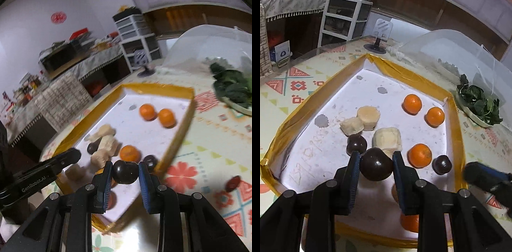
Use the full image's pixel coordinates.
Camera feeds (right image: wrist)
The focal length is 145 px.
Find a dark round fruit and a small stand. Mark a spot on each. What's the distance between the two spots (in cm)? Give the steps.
Dark round fruit: at (377, 164), depth ≈ 11.8 cm
Small stand: at (376, 45), depth ≈ 48.0 cm
Offset across the image ≈ 30.1 cm
Depth offset = 48.0 - 11.8 = 36.2 cm
Distance = sqrt(offset across the image^2 + depth offset^2) = sqrt(30.1^2 + 36.2^2) = 47.1 cm
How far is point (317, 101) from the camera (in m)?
0.192
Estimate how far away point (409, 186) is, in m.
0.078
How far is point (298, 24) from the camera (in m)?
1.205
